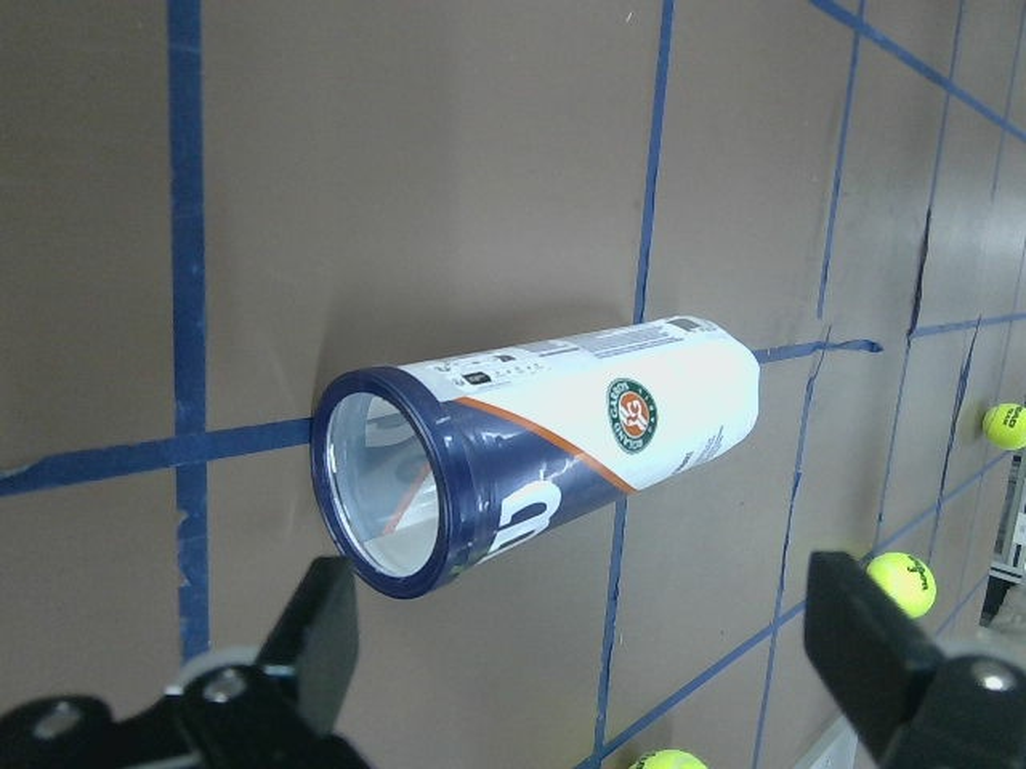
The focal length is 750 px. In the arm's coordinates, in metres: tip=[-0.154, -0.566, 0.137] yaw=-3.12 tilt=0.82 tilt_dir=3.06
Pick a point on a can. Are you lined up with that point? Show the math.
Can: at (446, 460)
Where the gripper would land if it went straight down: (259, 418)
Error right in the image ≈ 0.024 m
Error up in the image ≈ -0.005 m
Image right, in the arm's axes = (cos(yaw), sin(yaw)) = (cos(-3.12), sin(-3.12)) = (-1.000, -0.022)
Image up, in the arm's axes = (-sin(yaw), cos(yaw)) = (0.022, -1.000)
Move = error right × image right + error up × image up = 0.024 × (-1.000, -0.022) + (-0.005) × (0.022, -1.000) = (-0.024, 0.004) m
Target = tip + move = (-0.154, -0.566) + (-0.024, 0.004) = (-0.178, -0.562) m
Length of the move = √((-0.024)² + 0.004²) = 0.024 m
Lined up (within 0.02 m)? 0.024 ≥ 0.02, so no
